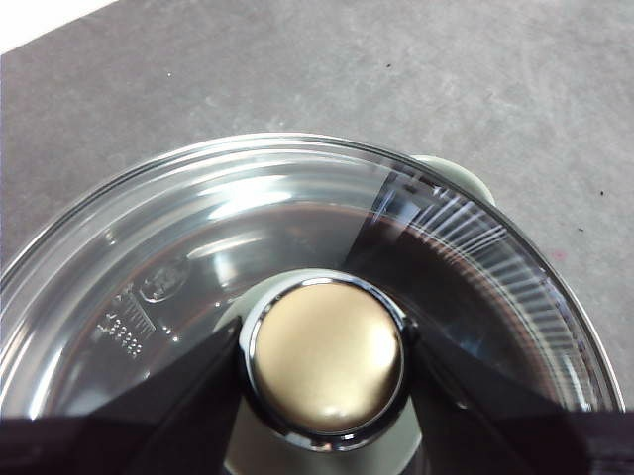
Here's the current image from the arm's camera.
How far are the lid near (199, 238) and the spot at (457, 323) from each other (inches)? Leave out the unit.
4.5
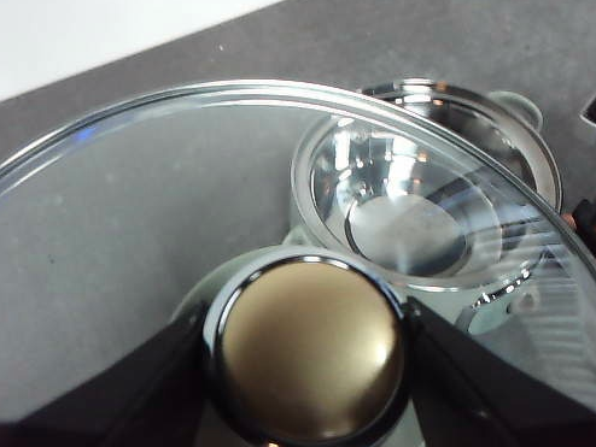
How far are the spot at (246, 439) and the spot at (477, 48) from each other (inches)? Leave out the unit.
30.5
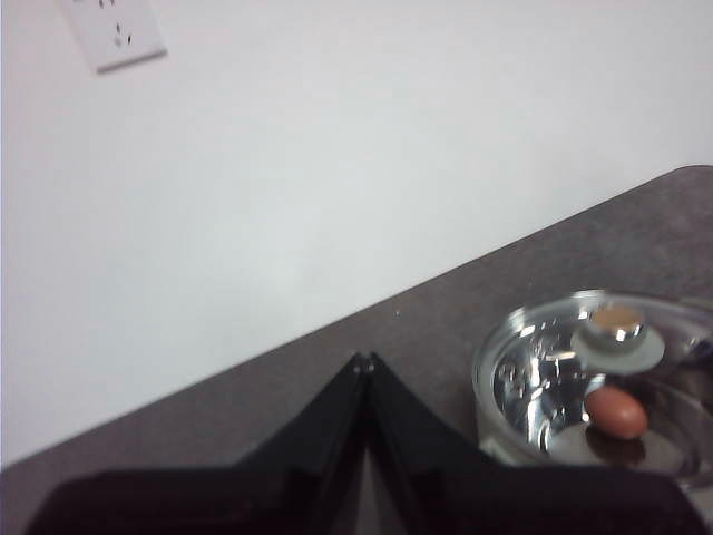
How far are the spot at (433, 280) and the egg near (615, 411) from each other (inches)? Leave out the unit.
16.8
